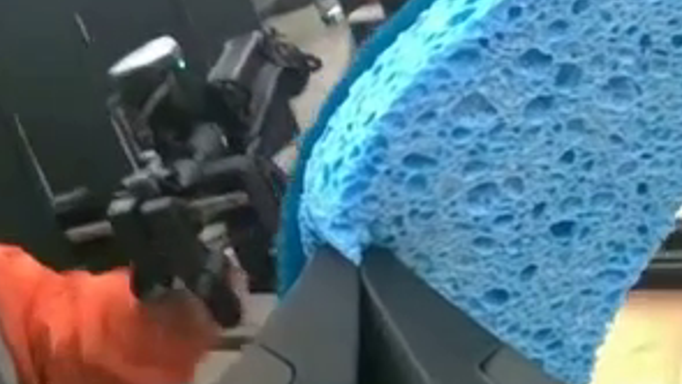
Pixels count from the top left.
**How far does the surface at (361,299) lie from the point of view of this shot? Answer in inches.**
~3.5 inches

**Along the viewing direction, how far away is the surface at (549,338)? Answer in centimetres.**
~12.1 centimetres

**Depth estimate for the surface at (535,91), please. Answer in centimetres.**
~10.8 centimetres

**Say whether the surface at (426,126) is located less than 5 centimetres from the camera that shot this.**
No

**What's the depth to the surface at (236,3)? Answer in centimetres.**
~314.4 centimetres

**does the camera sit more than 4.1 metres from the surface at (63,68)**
No

